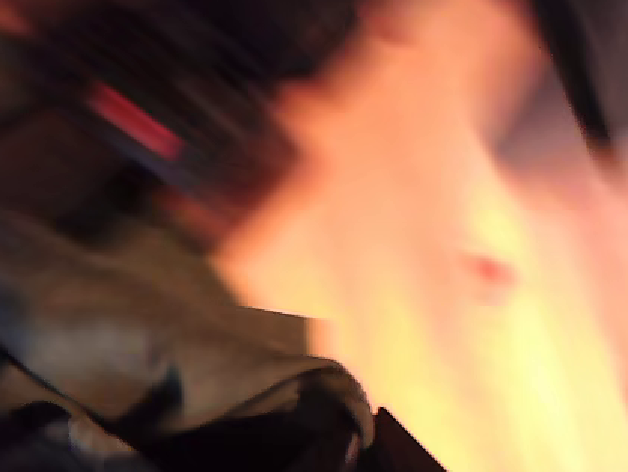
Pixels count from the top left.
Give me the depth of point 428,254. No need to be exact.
37 cm.
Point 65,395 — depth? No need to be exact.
23 cm.
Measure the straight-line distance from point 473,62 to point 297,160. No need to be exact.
16 cm.
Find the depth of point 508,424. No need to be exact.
35 cm.
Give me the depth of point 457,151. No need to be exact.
41 cm.
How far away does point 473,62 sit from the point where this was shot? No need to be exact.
44 cm.
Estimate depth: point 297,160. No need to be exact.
34 cm.
